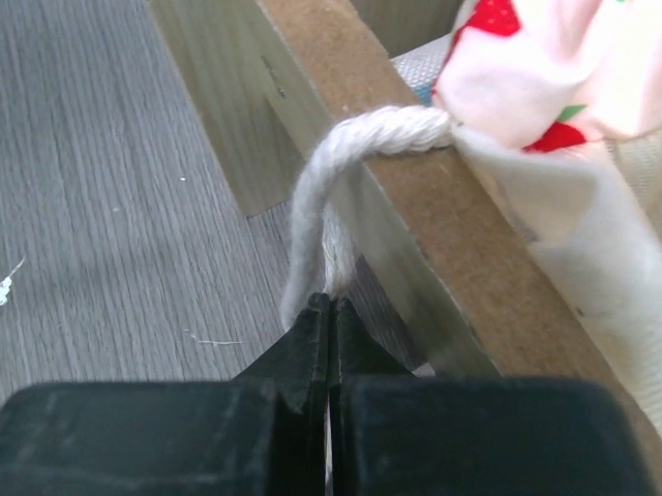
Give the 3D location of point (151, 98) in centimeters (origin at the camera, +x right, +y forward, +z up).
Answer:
(-8.2, 20.7, 6.9)

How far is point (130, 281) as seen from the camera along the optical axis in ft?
0.590

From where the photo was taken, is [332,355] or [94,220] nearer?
[332,355]

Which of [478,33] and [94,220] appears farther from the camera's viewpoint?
[94,220]

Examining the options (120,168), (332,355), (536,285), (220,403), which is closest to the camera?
(220,403)

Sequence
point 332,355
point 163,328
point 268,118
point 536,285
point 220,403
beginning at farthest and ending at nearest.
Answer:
1. point 163,328
2. point 268,118
3. point 332,355
4. point 536,285
5. point 220,403

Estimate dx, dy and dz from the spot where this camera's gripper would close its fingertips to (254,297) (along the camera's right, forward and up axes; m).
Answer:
(-0.030, 0.030, 0.000)

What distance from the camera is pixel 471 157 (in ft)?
0.227

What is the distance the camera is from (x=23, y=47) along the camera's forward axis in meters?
0.214

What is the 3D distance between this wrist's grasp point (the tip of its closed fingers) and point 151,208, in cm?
9.3

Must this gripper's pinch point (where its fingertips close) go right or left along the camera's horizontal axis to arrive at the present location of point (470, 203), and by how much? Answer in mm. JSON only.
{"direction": "right", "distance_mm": 21}

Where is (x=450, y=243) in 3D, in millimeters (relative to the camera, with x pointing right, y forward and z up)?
(17, 64, 1)

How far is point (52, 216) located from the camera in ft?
0.616

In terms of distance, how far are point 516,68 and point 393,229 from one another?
3.4 cm

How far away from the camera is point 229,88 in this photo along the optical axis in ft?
0.398

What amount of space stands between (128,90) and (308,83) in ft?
0.548

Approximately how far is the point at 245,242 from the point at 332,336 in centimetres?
8.9

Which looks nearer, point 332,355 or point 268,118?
point 332,355

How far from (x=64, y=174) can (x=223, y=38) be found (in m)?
0.127

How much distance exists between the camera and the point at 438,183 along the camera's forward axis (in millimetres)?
67

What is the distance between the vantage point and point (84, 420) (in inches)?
1.30

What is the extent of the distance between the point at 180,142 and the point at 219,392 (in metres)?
0.185

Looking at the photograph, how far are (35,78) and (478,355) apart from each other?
23.5 centimetres

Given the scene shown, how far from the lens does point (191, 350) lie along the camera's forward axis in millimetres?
172

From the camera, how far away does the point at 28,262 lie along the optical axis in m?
0.181

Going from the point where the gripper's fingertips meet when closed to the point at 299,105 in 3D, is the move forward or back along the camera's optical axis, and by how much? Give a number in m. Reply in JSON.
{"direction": "back", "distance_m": 0.061}

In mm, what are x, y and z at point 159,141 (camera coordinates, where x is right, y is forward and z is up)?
(-76, 200, 47)
